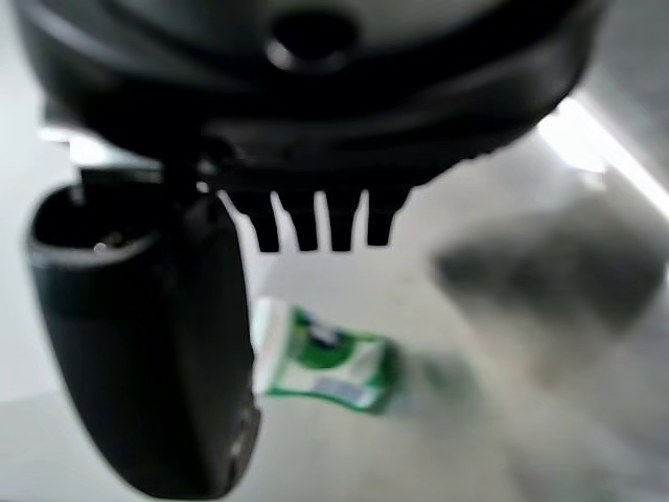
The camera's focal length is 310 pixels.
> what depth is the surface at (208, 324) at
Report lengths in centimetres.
7.1 cm
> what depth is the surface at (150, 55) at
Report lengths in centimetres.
4.6 cm
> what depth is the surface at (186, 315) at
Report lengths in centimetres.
6.3 cm
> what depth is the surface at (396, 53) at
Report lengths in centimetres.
5.1 cm
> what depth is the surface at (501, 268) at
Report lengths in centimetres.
15.5 cm
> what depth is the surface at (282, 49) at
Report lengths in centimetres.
4.9 cm
